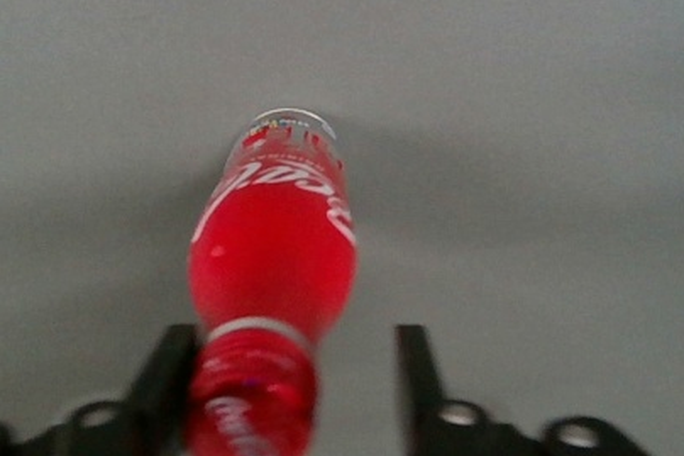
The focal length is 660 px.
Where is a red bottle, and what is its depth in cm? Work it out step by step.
Location: (275, 241)
Edges: (194, 295), (346, 299)
Apparent size = sqrt((346 - 194)**2 + (299 - 295)**2) = 152 px
Real size ~ 3.9 cm
Distance = focal length * real size / apparent size = 660 * 3.9 / 152 = 16.9 cm
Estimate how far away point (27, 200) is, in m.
0.30
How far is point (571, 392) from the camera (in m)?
0.34
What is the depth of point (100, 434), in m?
0.10
